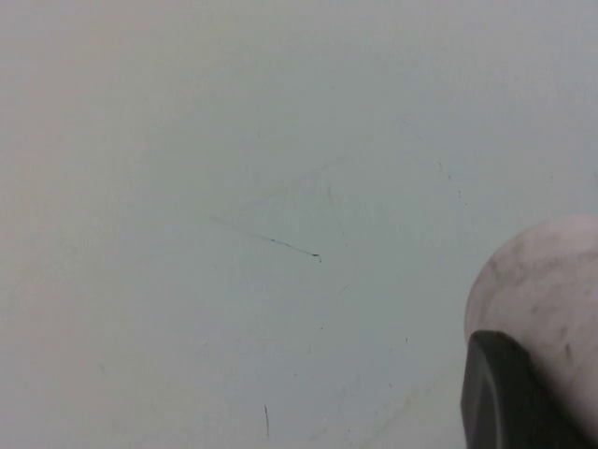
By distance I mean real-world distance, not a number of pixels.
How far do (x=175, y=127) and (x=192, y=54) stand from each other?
4.3cm

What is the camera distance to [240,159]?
11.41 inches

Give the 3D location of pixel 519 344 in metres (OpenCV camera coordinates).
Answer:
(0.041, 0.022, 0.108)

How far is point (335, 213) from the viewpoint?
0.933ft

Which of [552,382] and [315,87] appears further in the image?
[315,87]

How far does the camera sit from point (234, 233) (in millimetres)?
279

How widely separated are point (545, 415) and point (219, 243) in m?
0.21

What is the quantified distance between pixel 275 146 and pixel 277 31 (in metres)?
0.07

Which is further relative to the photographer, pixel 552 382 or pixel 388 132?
pixel 388 132

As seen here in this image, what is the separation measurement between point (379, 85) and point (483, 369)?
0.22 metres

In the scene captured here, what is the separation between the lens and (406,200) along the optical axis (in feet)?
0.95

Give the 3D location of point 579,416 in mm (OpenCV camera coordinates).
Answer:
(40, 27, 82)

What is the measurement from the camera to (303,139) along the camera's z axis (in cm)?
29.5

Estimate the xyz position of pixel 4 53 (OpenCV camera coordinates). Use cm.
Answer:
(-15.2, -9.0, 29.3)

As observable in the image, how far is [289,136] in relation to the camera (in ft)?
0.97

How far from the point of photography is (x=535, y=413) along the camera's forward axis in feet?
0.27

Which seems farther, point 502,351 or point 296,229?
point 296,229

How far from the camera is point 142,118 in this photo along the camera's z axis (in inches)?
11.51

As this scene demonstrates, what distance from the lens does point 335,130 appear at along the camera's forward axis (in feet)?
0.97

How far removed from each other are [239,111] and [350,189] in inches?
2.79

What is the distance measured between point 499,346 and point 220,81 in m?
0.23
